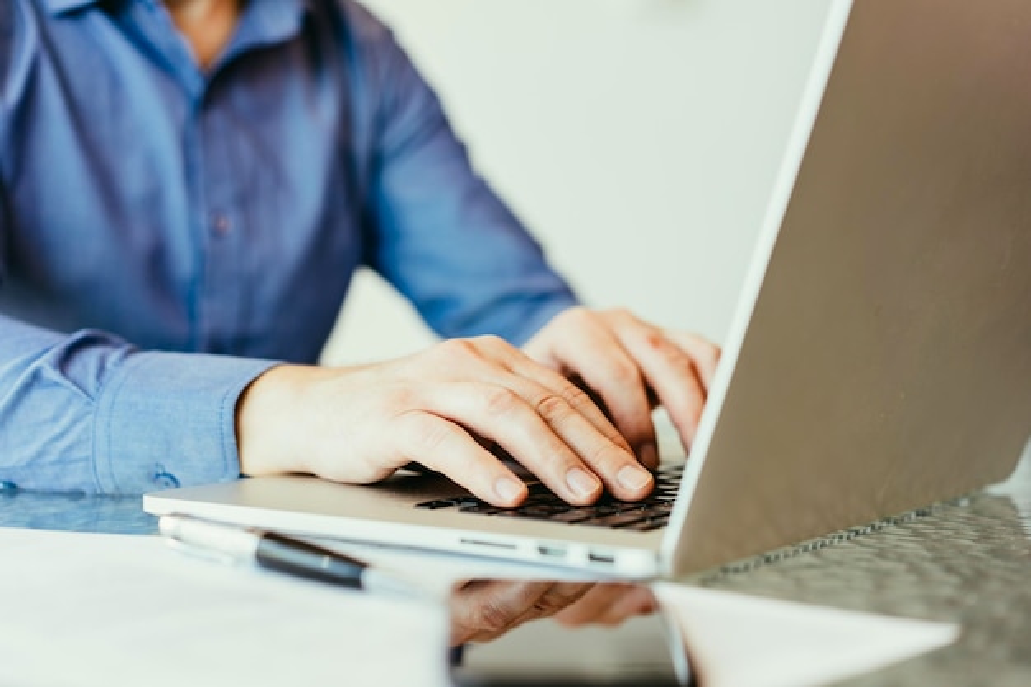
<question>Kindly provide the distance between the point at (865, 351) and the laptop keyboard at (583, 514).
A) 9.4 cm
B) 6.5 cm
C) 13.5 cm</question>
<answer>C</answer>
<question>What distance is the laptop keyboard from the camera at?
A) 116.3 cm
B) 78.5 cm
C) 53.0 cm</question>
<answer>B</answer>
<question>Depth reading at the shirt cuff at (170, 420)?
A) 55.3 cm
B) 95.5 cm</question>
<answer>B</answer>
